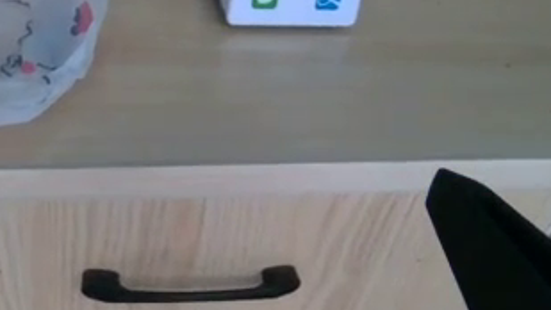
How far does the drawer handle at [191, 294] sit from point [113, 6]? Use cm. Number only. 21.8
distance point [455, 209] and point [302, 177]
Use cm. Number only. 16.8
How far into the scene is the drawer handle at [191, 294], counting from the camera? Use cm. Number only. 32.4
